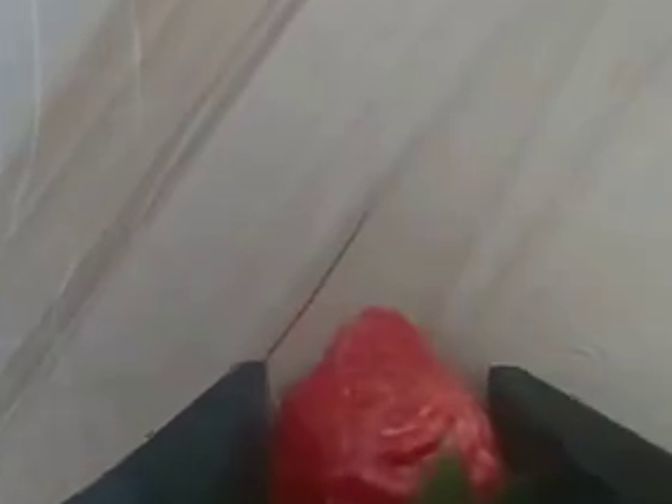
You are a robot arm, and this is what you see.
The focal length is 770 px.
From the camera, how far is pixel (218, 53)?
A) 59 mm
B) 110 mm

B

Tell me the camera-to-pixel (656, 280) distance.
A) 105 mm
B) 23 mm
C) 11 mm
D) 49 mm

A

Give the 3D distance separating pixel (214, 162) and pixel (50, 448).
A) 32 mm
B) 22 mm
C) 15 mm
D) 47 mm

D

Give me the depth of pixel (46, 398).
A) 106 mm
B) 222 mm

A

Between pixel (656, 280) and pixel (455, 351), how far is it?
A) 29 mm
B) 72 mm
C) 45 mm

A

